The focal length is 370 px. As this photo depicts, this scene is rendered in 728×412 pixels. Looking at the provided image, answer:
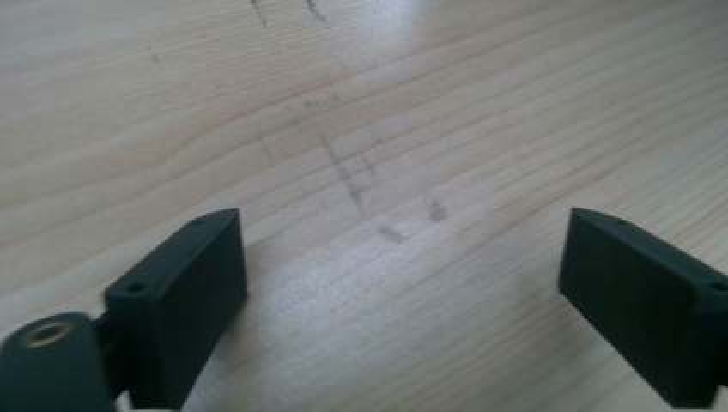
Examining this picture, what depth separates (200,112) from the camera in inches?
4.98

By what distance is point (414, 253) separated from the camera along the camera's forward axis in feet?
0.36

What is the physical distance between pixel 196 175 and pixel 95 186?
3.0 centimetres

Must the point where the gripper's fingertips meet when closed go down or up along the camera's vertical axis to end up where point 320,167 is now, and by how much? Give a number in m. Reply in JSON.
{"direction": "up", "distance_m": 0.019}

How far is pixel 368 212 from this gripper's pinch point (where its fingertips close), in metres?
0.01

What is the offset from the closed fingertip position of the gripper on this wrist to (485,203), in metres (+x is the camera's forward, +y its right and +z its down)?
(0.007, 0.029, -0.007)

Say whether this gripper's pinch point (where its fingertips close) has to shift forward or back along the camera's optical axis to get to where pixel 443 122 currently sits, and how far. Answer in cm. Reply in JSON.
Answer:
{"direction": "forward", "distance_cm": 1.9}

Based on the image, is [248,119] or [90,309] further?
[248,119]

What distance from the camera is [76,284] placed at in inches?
4.00

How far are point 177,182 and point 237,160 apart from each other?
19 mm

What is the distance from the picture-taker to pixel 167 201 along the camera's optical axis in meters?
0.11

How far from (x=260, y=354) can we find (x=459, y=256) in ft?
0.20

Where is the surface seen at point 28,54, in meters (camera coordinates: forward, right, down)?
(0.131, -0.119, -0.054)

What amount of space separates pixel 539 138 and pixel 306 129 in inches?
3.24

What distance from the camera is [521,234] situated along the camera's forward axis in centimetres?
11.6

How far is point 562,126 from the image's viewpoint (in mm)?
134

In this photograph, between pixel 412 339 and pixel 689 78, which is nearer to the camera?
pixel 412 339

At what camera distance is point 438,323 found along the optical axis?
4.07 inches

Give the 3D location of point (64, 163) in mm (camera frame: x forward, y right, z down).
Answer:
(115, -93, -13)

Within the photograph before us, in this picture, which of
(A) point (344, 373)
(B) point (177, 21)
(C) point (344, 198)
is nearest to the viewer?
(A) point (344, 373)

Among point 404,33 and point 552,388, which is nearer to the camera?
point 552,388

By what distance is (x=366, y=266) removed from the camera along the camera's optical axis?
0.11 metres

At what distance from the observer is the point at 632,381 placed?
10.0 centimetres

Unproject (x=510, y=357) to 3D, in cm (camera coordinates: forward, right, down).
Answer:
(10.1, 4.1, 4.2)

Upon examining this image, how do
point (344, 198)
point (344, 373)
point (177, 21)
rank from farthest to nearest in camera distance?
point (177, 21)
point (344, 198)
point (344, 373)

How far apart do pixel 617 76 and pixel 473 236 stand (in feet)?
0.30
